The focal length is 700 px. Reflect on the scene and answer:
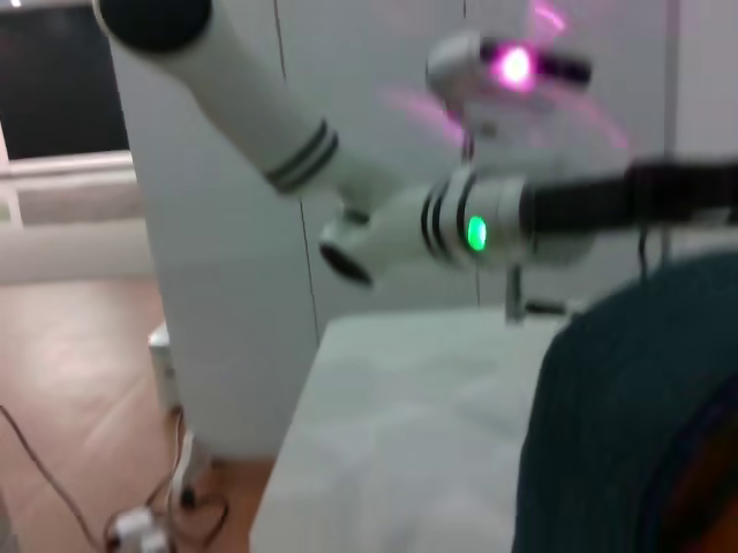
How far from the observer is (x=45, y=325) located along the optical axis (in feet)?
10.296

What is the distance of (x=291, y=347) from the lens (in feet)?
5.489

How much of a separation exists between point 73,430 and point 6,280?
2123mm

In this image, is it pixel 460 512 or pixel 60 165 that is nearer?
pixel 460 512

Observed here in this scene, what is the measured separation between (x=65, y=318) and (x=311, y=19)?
2.339 m

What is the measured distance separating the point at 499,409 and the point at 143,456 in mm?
1688

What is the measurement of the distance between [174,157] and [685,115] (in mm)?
1059

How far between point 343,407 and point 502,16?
3.447ft

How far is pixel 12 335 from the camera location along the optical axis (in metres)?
3.041

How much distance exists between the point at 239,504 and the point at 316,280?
58.8 centimetres

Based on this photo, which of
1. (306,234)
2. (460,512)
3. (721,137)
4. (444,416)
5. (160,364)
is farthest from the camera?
(160,364)

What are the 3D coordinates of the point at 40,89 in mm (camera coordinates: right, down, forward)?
(-1925, -1094, 4038)

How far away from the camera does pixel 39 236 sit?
13.617 ft

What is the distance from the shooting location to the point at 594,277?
1504 millimetres

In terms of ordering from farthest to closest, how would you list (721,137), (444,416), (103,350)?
(103,350)
(721,137)
(444,416)

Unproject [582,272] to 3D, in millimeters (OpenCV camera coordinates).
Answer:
(442, -16, 1503)

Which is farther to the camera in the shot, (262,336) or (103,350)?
(103,350)

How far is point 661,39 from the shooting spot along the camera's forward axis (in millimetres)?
1335

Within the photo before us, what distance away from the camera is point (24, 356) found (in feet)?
9.170

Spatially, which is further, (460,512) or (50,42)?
(50,42)

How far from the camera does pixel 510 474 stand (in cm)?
45.0

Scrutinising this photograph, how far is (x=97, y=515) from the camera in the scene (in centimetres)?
174.3

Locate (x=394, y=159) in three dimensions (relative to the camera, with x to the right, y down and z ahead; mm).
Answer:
(38, -257, 1490)
